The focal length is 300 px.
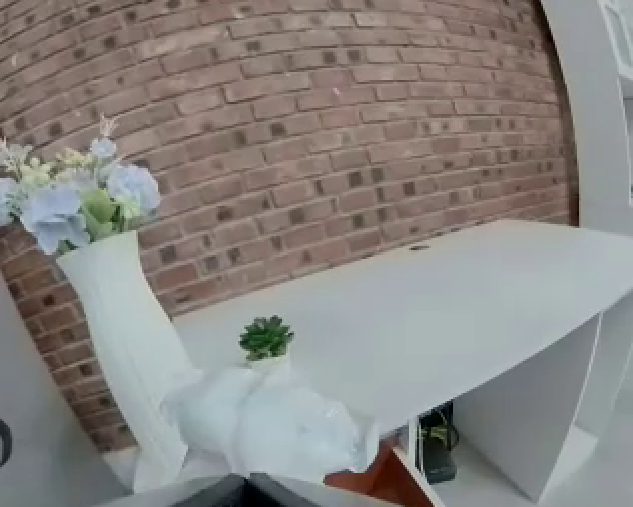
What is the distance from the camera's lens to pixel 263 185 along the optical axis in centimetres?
82.3

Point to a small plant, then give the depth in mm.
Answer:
[267, 339], 350 mm

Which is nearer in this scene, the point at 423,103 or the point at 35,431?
the point at 35,431

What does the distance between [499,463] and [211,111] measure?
1400 mm

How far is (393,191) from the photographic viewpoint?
38.17 inches

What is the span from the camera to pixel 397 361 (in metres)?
0.385

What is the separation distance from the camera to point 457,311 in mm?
497

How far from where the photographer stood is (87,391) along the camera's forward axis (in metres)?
0.676

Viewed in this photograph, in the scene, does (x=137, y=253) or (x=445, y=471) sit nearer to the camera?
(x=137, y=253)

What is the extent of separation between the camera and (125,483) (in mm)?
682

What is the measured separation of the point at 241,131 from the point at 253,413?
0.799 m

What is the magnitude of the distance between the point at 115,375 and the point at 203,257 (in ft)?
1.919

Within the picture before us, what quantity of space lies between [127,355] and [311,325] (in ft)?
1.175

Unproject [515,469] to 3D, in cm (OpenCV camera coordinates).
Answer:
(68.9, 63.9, 76.7)

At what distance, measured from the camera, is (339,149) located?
89.2 cm

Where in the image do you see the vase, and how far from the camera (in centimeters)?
(131,347), 22.0 centimeters

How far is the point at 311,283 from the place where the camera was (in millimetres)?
800

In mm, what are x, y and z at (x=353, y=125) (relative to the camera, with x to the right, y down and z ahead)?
(114, -373, 902)

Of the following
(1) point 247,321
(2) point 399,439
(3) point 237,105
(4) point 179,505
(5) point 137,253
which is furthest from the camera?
(3) point 237,105
